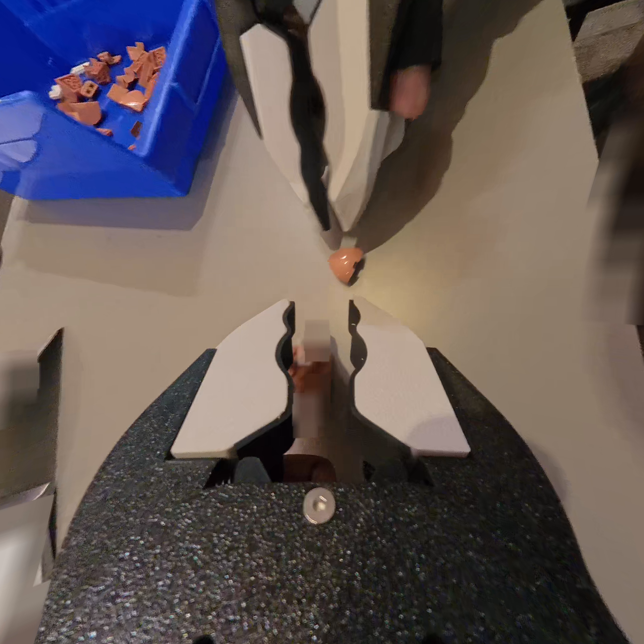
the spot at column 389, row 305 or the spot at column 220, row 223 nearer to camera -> The spot at column 389, row 305.
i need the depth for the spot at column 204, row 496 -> 0.051 m.
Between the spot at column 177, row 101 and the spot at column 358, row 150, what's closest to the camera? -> The spot at column 358, row 150.
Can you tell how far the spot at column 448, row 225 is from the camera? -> 0.156 m.
